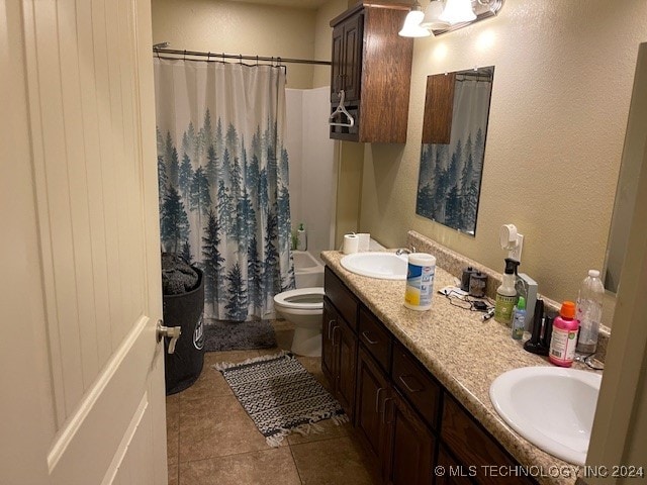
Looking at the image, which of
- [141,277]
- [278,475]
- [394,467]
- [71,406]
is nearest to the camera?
[71,406]

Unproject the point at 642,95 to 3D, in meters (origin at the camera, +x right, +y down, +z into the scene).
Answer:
(0.89, -0.41, 1.36)

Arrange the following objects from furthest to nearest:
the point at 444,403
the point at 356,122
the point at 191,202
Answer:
1. the point at 191,202
2. the point at 356,122
3. the point at 444,403

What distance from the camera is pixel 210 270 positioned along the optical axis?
140 inches

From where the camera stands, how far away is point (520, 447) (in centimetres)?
108

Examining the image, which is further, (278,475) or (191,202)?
(191,202)

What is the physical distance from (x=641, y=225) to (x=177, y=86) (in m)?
3.19

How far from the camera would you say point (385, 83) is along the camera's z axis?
8.79 feet

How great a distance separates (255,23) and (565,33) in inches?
122

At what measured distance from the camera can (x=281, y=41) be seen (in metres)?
4.23

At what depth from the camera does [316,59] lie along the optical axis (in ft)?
13.9

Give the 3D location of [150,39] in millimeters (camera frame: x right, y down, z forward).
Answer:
(-420, -491, 1184)

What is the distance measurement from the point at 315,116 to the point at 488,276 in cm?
250

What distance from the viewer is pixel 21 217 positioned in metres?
0.58

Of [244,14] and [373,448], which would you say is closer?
[373,448]

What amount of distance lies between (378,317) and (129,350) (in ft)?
3.41

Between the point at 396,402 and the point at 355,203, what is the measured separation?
1.99m

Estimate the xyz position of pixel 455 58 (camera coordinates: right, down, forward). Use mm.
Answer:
(618, -864, 2289)

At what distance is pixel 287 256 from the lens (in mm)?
3680

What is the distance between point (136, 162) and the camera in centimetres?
111

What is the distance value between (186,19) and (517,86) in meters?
3.08

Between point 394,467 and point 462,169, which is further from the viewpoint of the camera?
point 462,169

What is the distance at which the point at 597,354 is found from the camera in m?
1.49
